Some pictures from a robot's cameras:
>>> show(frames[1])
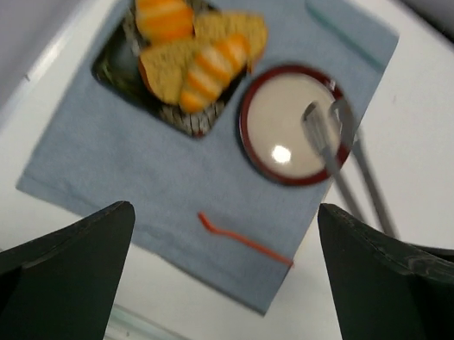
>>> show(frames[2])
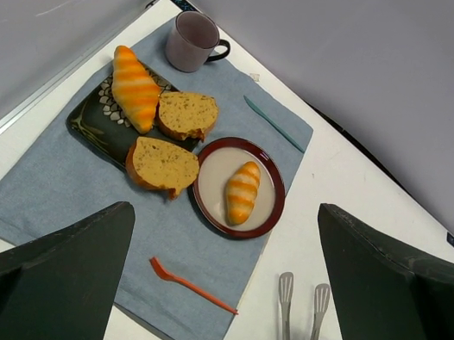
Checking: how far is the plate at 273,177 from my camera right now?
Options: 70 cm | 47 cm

70 cm

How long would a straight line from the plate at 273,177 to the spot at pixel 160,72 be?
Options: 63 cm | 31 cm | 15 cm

31 cm

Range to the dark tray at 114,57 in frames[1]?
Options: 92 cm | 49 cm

49 cm

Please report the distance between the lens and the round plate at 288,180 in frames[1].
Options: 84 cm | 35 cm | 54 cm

54 cm

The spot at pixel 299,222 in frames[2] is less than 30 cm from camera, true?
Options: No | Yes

No

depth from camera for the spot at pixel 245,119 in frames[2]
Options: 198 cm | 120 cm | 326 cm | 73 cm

73 cm

